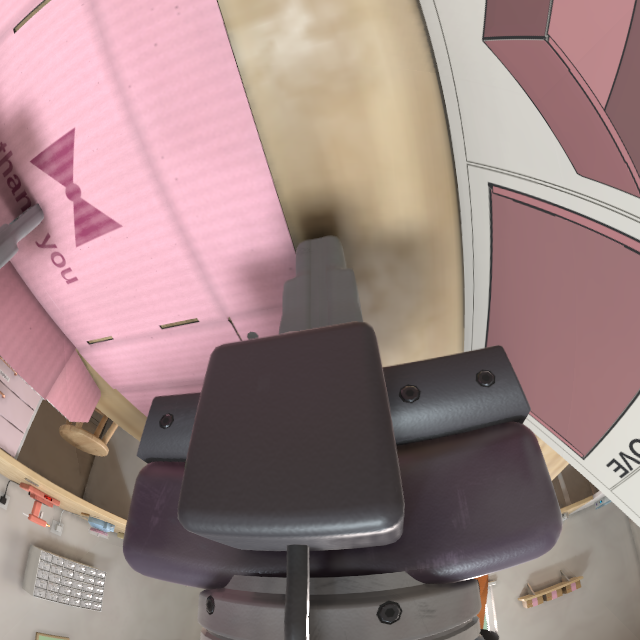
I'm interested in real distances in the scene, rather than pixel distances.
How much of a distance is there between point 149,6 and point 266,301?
161 millimetres

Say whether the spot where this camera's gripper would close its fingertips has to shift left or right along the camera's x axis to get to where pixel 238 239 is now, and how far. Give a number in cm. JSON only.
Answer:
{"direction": "left", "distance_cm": 4.2}

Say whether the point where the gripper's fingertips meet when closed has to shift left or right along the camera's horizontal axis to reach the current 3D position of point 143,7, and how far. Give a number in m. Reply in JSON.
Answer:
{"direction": "left", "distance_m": 0.072}

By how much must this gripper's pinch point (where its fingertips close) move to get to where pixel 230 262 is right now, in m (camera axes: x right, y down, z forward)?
(-0.048, -0.002, 0.006)

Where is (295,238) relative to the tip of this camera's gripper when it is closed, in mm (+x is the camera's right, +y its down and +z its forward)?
(-14, -12, 0)

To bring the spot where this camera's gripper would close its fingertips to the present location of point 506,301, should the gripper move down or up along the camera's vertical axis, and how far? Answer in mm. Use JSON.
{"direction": "down", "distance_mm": 19}

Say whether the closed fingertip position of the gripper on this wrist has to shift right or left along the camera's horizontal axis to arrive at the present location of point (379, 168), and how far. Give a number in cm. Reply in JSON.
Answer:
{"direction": "right", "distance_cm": 2.4}

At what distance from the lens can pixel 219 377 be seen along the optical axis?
0.176 ft

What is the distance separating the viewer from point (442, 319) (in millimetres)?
194

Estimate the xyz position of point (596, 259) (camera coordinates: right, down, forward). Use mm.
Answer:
(99, -22, 86)

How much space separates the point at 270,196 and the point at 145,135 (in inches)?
2.57

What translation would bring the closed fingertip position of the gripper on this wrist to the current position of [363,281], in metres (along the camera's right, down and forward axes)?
(0.022, 0.007, 0.019)

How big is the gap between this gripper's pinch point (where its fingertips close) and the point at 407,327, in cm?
7.5

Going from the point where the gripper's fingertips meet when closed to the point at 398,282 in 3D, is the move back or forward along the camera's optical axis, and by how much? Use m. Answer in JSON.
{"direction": "forward", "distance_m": 0.019}

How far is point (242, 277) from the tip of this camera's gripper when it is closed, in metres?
0.045

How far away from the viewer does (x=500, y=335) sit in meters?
0.163

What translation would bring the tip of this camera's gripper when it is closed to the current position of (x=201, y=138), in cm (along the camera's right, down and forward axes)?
(-5.2, -4.9, -3.8)

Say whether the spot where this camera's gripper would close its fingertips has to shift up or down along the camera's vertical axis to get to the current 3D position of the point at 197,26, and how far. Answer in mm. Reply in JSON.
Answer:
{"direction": "up", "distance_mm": 86}

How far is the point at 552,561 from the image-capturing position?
5.237 ft

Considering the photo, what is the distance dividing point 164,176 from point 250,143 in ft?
0.143
